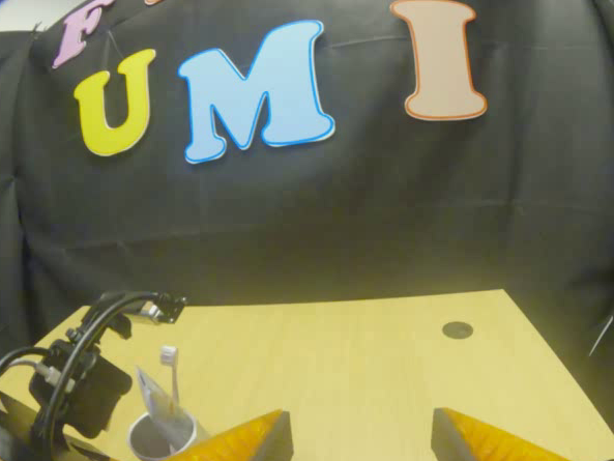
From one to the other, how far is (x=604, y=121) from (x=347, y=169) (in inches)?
21.21

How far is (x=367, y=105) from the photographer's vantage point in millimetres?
573

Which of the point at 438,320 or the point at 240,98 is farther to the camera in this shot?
the point at 240,98

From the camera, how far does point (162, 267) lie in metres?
0.793

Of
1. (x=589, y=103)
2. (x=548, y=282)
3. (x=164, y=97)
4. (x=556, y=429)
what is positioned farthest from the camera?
(x=164, y=97)

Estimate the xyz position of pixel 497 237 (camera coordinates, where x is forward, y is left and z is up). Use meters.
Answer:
(0.579, -0.374, -0.007)

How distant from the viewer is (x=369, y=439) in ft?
0.913

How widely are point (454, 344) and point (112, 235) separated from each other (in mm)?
868

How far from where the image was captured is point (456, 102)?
0.531 meters

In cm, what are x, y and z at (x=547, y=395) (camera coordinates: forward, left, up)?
(27.8, -28.9, -22.3)

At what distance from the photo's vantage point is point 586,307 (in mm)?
520

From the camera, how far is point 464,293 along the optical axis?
1.924ft

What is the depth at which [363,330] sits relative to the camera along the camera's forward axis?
50.3cm

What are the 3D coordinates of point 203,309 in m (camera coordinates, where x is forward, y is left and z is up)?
(0.655, 0.222, -0.178)

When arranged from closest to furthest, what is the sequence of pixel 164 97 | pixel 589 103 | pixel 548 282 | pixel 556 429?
pixel 556 429
pixel 589 103
pixel 548 282
pixel 164 97

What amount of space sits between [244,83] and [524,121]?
1.827 feet

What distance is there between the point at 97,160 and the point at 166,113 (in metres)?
0.266

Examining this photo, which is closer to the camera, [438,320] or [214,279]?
[438,320]

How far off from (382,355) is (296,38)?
0.670 meters

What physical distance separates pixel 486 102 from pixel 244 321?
0.646 metres

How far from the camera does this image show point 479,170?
557 millimetres

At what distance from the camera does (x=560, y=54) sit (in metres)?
0.418

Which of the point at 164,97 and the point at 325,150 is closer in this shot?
the point at 325,150
